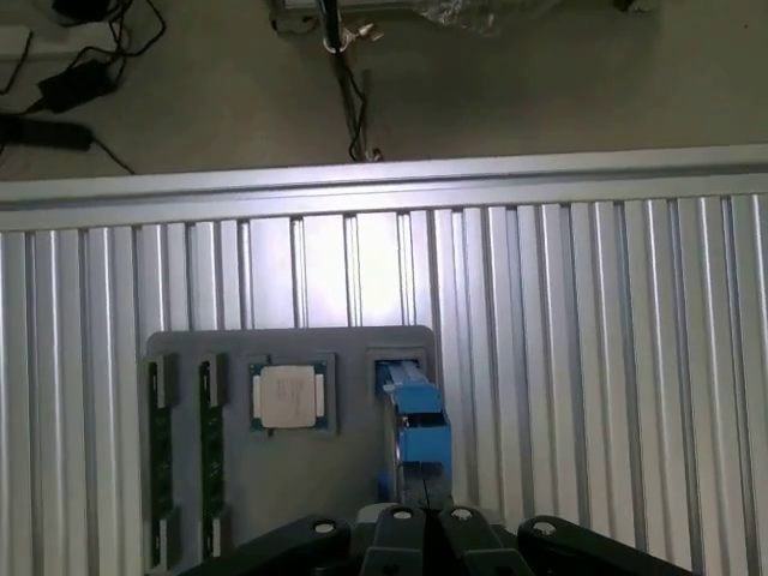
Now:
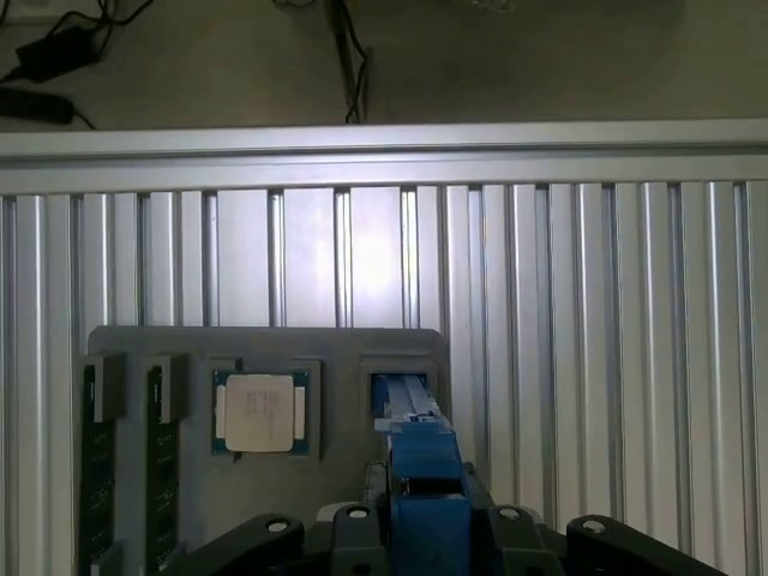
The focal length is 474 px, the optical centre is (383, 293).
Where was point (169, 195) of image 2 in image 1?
[211, 223]
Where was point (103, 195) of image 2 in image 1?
[157, 225]
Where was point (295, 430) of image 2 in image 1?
[317, 409]
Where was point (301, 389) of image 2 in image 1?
[320, 376]
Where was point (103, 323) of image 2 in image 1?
[160, 329]
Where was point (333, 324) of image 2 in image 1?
[345, 324]
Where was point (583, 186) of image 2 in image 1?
[546, 207]
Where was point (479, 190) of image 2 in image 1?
[462, 212]
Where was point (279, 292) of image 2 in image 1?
[301, 300]
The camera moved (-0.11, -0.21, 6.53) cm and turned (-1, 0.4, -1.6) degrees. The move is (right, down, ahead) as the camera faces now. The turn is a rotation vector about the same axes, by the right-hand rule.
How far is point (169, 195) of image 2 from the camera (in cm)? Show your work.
Match in image 1: (211, 223)
Lens distortion: small
Corrected for the turn = (211, 223) rotated by (1, -0.4, 1.6) degrees = (209, 209)
Shift in x = 209 - 169 = 40 px
Pixels from centre = 209 - 383 = -174 px
Depth = (focal length * move right - pixels from centre * move ahead) / shift = (474 * (-0.11) - (-174) * 6.53) / 40 = (-52.14 - (-1136.22)) / 40 = 1084.08 / 40 = 27.1 cm
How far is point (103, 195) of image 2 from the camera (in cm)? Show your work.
Match in image 1: (157, 225)
Lens distortion: small
Corrected for the turn = (157, 225) rotated by (1, -0.4, 1.6) degrees = (154, 210)
Shift in x = 154 - 103 = 51 px
Pixels from centre = 154 - 383 = -229 px
Depth = (focal length * move right - pixels from centre * move ahead) / shift = (474 * (-0.11) - (-229) * 6.53) / 51 = (-52.14 - (-1495.37)) / 51 = 1443.23 / 51 = 28.3 cm
